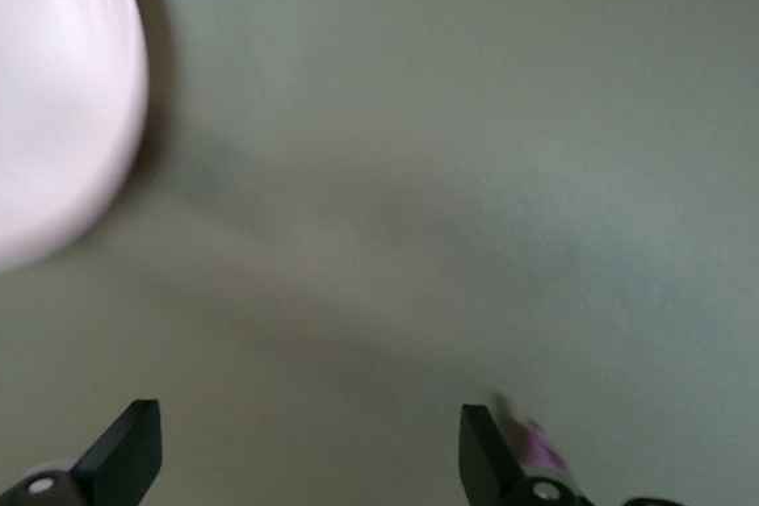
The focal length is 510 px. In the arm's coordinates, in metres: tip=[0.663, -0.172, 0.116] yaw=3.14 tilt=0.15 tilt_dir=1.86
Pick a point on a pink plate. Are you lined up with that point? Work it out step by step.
Pink plate: pixel (33, 50)
Where the gripper would land: (314, 304)
Gap right in the image ≈ -0.125 m
Gap up in the image ≈ 0.133 m
Image right, in the arm's axes = (cos(yaw), sin(yaw)) = (cos(3.14), sin(3.14)) = (-1.000, 0.002)
Image up, in the arm's axes = (-sin(yaw), cos(yaw)) = (-0.002, -1.000)
Move = gap right * image right + gap up * image up = -0.125 * (-1.000, 0.002) + 0.133 * (-0.002, -1.000) = (0.125, -0.133) m
Goal = tip + move = (0.663, -0.172) + (0.125, -0.133) = (0.788, -0.305) m
Length of the move = sqrt(0.125^2 + (-0.133)^2) = 0.183 m
Lined up (within 0.02 m)? 0.183 >= 0.02, so no
